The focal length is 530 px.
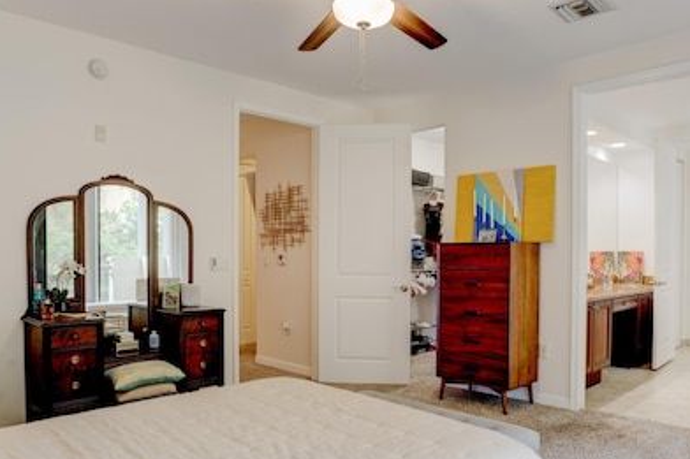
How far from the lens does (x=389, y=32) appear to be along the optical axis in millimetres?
3638

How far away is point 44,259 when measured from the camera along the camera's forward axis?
11.5ft

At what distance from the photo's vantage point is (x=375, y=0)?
2400 millimetres

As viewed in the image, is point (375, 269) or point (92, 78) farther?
point (375, 269)

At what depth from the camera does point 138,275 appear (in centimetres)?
390

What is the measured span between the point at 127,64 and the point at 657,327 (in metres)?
5.59

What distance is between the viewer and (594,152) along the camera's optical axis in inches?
241

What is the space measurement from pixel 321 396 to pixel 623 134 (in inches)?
184

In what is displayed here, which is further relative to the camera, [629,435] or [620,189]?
[620,189]

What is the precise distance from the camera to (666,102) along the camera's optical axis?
500 centimetres

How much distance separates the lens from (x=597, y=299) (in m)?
4.61

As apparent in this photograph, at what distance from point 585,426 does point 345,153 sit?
3.07 m

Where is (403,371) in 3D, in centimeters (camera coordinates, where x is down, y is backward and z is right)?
(133, -480, 55)

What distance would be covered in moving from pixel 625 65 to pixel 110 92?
3.69 metres

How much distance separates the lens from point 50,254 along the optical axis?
3.52 metres

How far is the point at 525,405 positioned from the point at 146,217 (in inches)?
129

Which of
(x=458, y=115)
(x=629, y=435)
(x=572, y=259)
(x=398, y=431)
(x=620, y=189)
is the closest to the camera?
(x=398, y=431)

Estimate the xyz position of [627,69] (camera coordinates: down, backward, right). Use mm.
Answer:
(-1144, -3784, 2036)

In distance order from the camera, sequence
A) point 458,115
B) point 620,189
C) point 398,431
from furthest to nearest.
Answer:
point 620,189
point 458,115
point 398,431

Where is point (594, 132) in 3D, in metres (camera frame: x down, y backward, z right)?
(-0.98, -5.38, 2.56)

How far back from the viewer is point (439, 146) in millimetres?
7289

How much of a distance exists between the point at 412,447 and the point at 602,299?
371 centimetres
